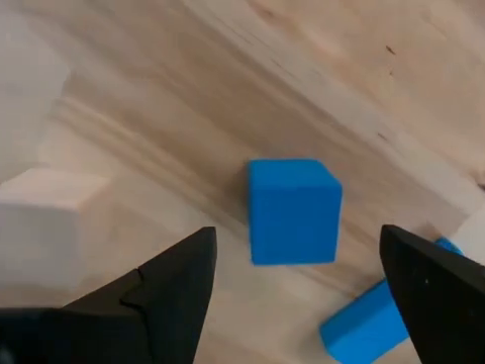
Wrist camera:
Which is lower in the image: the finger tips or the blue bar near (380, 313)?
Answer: In the image, the blue bar near (380, 313) appears lower than the finger tips.
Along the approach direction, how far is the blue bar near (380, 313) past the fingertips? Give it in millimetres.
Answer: Approximately 24 mm.
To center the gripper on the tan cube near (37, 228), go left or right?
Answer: Should be left.
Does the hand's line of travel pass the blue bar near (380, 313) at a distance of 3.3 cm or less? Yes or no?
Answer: No
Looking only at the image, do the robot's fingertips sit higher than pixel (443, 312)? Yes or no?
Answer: Yes.
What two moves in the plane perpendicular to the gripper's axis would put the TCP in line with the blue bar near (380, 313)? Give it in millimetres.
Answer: The sideways and vertical offset from the gripper's axis to the blue bar near (380, 313) is 40 mm right and 53 mm down.
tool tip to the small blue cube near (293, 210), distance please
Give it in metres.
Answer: The small blue cube near (293, 210) is 0.010 m away.
